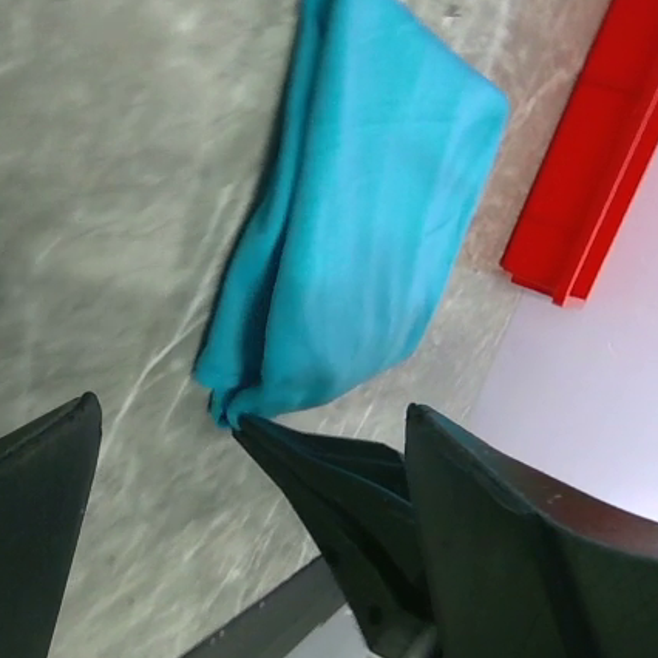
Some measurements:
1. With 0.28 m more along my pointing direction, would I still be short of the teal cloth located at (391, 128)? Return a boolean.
false
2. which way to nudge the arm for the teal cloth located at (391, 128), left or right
right
